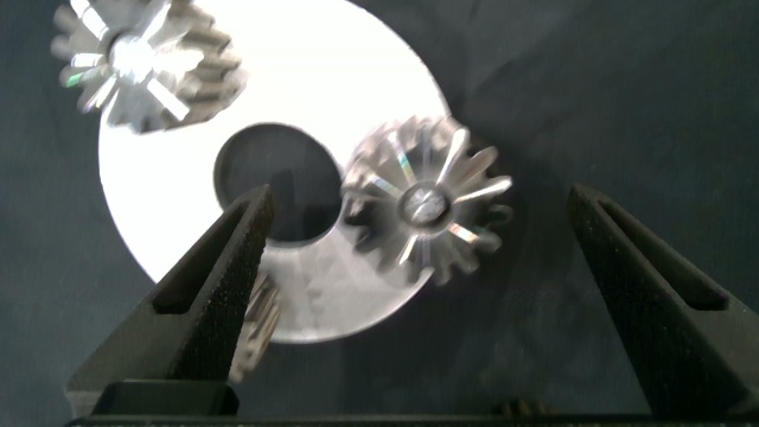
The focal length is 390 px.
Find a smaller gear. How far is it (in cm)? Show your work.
Pixel: (420, 191)
Opposite edges: (426, 119), (426, 268)
Size in pixels = 268 - 119 = 149 px
True size ≈ 4.3 cm
Distance from the camera = focal length × true size / size in pixels = 390 × 4.3 / 149 = 11.3 cm
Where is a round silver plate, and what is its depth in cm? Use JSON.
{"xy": [336, 76], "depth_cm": 13.4}
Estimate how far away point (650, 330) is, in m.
0.085
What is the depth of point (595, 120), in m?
0.139
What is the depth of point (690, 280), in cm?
8.4
